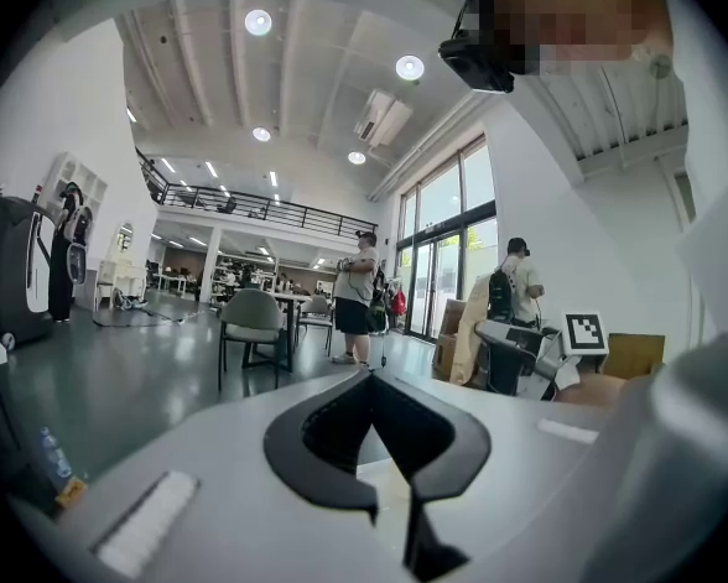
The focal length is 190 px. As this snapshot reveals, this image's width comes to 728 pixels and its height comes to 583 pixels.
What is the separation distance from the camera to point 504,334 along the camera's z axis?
0.231m

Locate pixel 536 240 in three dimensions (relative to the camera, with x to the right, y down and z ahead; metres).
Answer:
(2.210, -0.621, 1.813)

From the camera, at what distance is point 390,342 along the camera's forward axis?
3804mm

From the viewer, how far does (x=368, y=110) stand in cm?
336.8

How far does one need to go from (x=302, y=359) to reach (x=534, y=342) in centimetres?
229.5

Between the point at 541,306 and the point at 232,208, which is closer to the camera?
the point at 541,306

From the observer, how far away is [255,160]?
16.924 ft

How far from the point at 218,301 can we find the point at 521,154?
742.0 centimetres

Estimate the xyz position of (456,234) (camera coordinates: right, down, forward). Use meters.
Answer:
(1.941, -1.188, 3.566)

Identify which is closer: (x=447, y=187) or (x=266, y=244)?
(x=447, y=187)

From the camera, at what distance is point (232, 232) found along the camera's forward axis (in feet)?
16.900

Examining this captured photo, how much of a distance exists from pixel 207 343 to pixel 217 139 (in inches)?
279.43

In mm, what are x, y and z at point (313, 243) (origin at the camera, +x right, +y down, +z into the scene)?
(-1631, -1555, 5824)

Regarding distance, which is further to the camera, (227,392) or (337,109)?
(337,109)

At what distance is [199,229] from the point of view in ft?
15.420

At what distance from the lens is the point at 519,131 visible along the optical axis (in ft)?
5.984

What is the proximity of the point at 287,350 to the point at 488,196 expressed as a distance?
4.061m

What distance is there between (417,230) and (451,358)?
3.796 metres

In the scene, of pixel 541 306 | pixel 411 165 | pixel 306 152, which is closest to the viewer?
pixel 541 306

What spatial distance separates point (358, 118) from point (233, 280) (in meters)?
5.946

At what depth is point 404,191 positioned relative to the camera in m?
5.611

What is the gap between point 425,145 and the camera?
382.6cm

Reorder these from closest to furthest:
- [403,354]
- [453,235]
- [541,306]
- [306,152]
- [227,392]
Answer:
[227,392] < [541,306] < [403,354] < [453,235] < [306,152]
